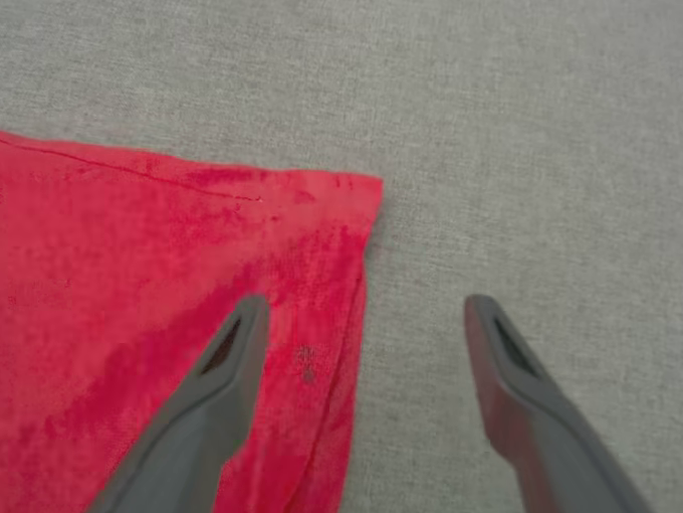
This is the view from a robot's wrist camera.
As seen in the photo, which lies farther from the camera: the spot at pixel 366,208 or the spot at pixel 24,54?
spot at pixel 24,54
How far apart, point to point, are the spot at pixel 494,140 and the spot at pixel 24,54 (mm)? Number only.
199
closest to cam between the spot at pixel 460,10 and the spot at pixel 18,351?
spot at pixel 18,351
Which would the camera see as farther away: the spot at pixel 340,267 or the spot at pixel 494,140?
spot at pixel 494,140
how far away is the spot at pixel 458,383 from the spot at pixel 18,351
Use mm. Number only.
148
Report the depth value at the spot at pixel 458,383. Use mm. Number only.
168
